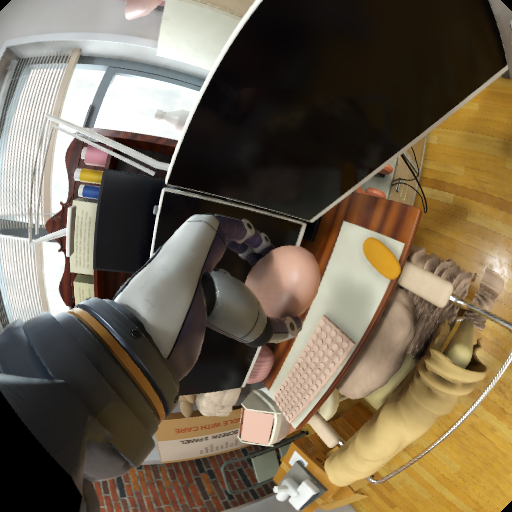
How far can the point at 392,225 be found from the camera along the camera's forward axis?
37.2cm

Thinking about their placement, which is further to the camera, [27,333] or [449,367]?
[449,367]

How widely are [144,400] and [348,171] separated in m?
0.355

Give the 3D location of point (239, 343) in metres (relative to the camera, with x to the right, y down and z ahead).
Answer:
(-0.040, 0.212, 0.486)

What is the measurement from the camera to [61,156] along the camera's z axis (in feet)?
4.425

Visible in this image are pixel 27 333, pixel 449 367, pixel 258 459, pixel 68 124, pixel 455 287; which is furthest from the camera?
pixel 258 459

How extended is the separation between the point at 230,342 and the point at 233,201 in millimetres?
319

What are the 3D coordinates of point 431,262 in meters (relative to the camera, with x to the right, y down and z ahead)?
(0.524, 0.019, 0.487)

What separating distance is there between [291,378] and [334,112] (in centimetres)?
62.5

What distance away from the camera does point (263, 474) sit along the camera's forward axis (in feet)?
3.102

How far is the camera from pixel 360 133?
22.9 centimetres

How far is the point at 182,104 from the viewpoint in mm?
1751

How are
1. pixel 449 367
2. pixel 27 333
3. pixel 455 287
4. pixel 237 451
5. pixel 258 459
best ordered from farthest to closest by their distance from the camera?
pixel 237 451, pixel 258 459, pixel 455 287, pixel 449 367, pixel 27 333

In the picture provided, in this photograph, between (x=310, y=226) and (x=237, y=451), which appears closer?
(x=310, y=226)

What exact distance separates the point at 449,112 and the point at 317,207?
299mm

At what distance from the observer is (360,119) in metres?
0.208

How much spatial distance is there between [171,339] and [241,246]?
0.140 m

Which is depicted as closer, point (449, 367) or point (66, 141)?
point (449, 367)

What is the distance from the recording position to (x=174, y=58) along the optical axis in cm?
50.9

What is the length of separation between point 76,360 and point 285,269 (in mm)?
141

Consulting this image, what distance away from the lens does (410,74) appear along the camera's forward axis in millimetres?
136

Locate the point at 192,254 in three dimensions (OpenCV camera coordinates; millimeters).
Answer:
(-31, -1, 100)

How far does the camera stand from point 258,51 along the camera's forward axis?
13.3 cm
